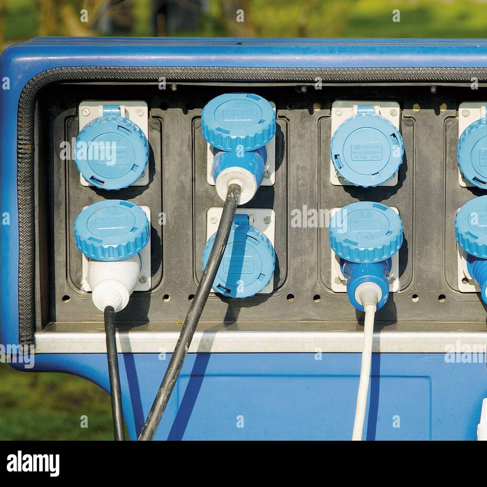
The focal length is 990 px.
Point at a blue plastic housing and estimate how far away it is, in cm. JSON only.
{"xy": [307, 378], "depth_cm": 105.5}
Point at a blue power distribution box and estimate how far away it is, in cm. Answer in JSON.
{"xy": [292, 208], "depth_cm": 108.5}
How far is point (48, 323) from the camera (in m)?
1.077
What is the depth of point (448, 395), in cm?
106.2
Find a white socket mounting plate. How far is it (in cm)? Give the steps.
Pixel: (350, 112)
Edges: (345, 185), (370, 100)
Apparent size = sqrt((370 - 345)^2 + (185 - 100)^2) = 89 px
True size: about 9.6 cm
Distance = focal length * true size / apparent size = 990 * 9.6 / 89 = 106.8 cm
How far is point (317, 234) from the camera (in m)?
1.089
